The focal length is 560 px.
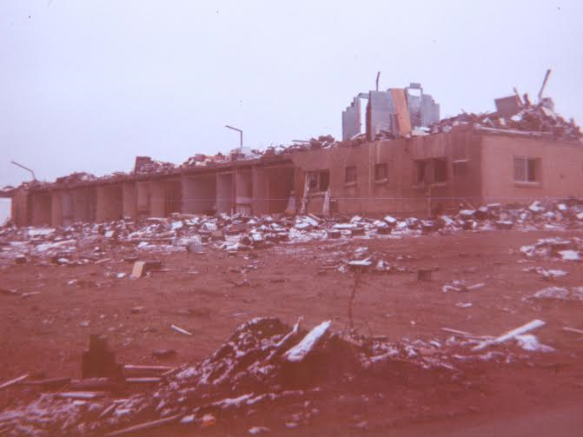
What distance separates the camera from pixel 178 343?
19.5 feet

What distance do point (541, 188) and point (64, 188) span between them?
27.4 meters

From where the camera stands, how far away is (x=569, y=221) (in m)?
15.4

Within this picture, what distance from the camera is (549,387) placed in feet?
14.6

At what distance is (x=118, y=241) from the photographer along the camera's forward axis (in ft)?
59.6

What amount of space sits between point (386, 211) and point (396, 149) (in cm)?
202

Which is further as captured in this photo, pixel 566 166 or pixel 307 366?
pixel 566 166

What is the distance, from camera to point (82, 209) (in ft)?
112

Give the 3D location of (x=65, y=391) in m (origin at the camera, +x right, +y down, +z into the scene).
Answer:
(-1.86, 1.42, 4.60)

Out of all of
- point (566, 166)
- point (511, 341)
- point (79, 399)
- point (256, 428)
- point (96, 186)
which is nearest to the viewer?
point (256, 428)

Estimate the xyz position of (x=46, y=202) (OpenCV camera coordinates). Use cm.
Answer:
(-1657, -106, 3778)

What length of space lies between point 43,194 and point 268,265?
31.1m

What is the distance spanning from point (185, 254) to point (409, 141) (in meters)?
8.33

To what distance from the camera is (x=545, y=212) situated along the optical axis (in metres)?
16.0

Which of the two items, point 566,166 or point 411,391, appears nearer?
point 411,391

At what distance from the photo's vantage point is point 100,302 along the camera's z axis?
26.7 feet

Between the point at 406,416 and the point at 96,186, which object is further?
the point at 96,186

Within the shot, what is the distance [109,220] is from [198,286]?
2341cm

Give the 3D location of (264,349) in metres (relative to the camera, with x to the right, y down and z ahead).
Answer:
(-0.23, 1.10, 4.71)

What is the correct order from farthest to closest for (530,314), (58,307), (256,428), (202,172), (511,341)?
(202,172), (58,307), (530,314), (511,341), (256,428)

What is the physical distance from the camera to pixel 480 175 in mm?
16145

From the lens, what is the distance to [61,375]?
16.8 feet

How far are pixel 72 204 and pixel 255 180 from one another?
1700 centimetres
